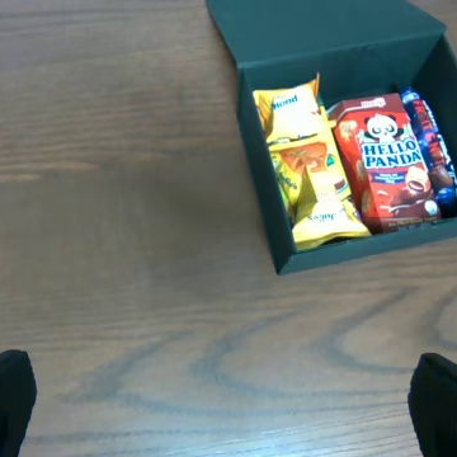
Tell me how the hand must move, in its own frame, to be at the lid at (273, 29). right 5.4 cm; up 7.0 cm; forward 38.0 cm
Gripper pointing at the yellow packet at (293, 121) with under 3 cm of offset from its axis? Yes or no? no
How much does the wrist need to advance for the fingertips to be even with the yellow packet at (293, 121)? about 30.9 cm
